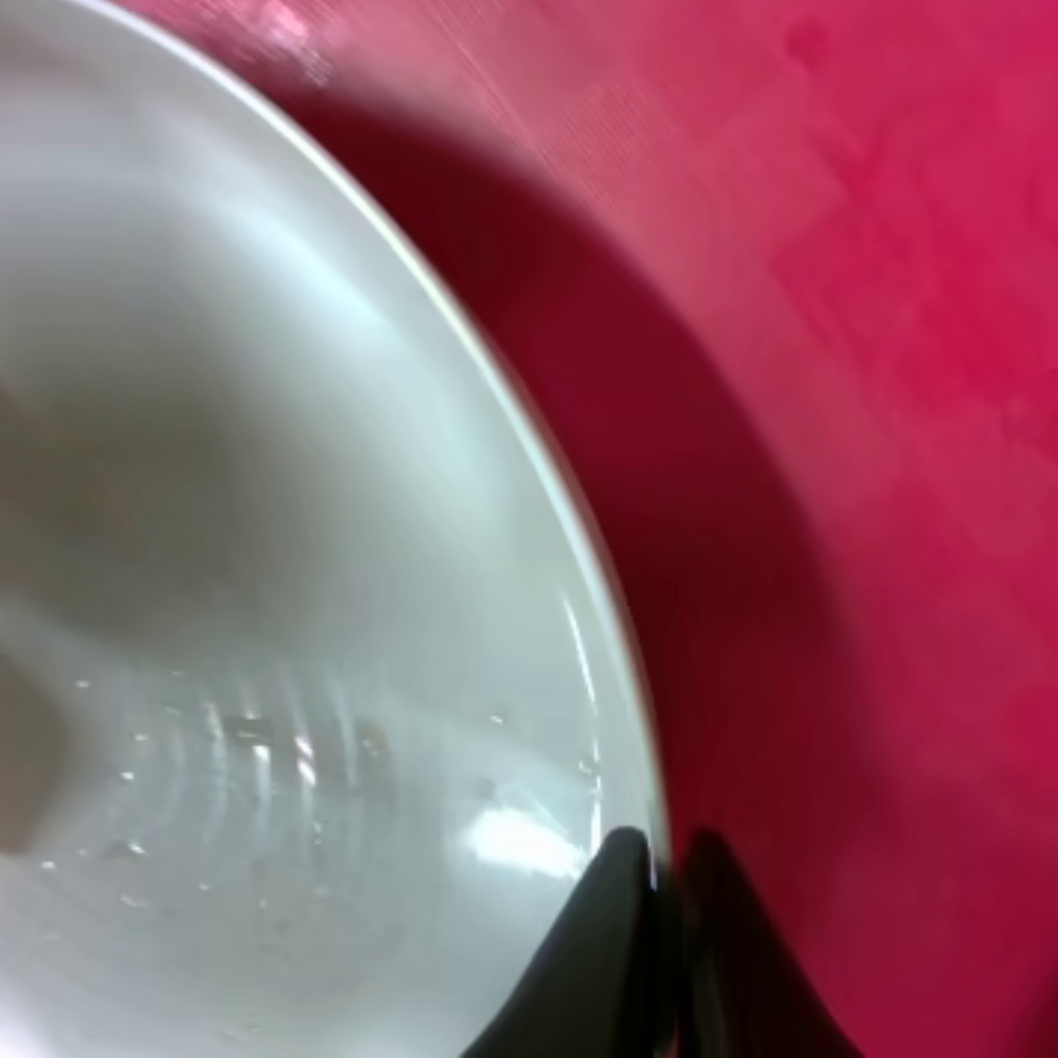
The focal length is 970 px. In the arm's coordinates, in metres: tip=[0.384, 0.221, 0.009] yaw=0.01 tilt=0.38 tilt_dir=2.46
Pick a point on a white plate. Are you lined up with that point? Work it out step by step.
White plate: at (289, 711)
Going straight down, the gripper lands at: (705, 801)
Offset right in the image ≈ -0.052 m
Offset up in the image ≈ 0.006 m
Image right, in the arm's axes = (cos(yaw), sin(yaw)) = (cos(0.01), sin(0.01)) = (1.000, 0.010)
Image up, in the arm's axes = (-sin(yaw), cos(yaw)) = (-0.010, 1.000)
Move = offset right · image right + offset up · image up = -0.052 · (1.000, 0.010) + 0.006 · (-0.010, 1.000) = (-0.052, 0.005) m
Target = tip + move = (0.384, 0.221) + (-0.052, 0.005) = (0.332, 0.226) m
Distance to move = √((-0.052)² + 0.005²) = 0.052 m
Lined up (within 0.02 m)? 0.052 ≥ 0.02, so no
